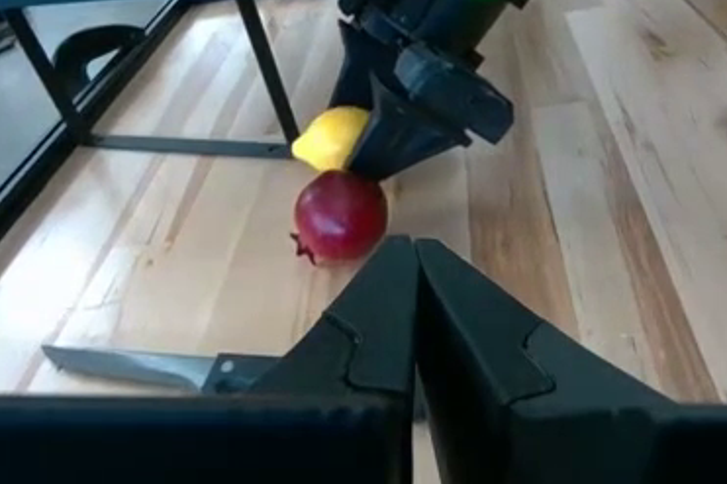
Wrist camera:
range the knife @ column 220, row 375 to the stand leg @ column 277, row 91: 191 millimetres
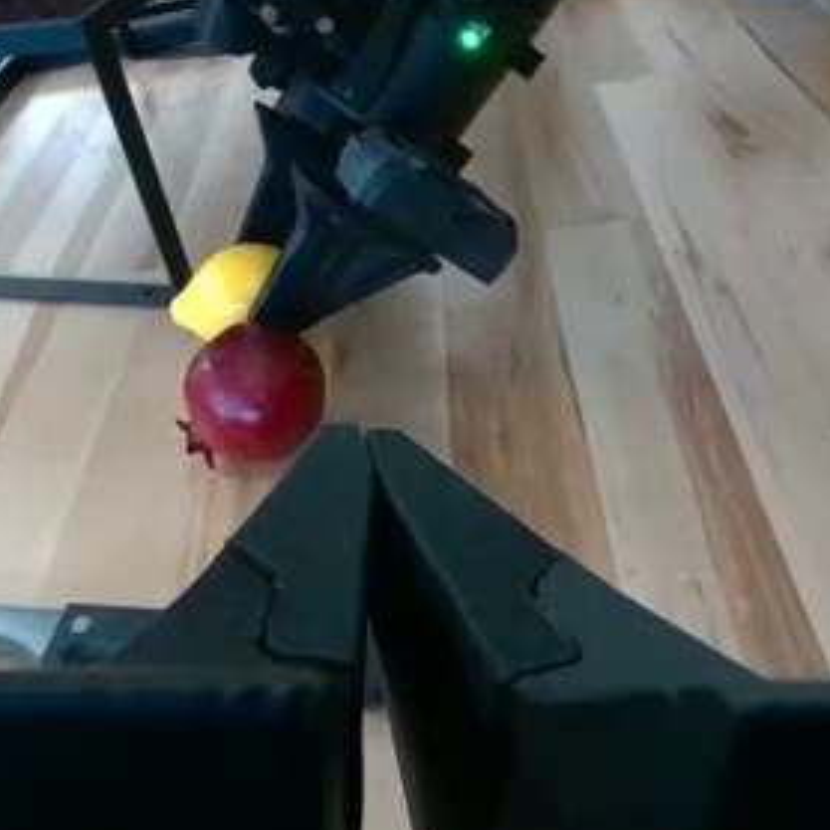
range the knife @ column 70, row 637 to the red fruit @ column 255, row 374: 99 millimetres
